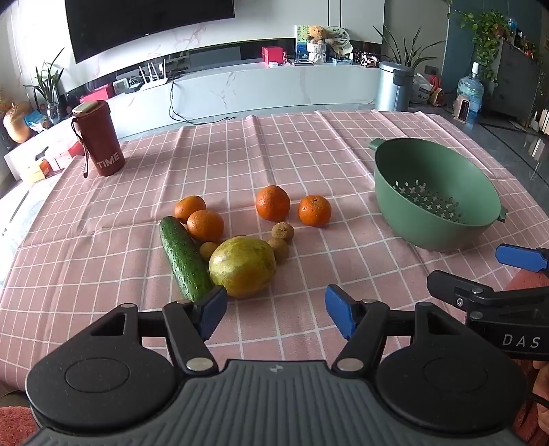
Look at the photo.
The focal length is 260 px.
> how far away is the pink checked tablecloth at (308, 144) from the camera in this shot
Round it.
19in
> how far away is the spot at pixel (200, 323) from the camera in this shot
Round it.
4in
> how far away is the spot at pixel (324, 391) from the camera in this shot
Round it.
2in
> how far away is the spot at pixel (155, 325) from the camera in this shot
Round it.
3in
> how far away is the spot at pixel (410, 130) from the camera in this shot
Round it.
22in
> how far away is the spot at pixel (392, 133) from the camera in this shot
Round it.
21in
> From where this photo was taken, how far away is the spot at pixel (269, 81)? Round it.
60in
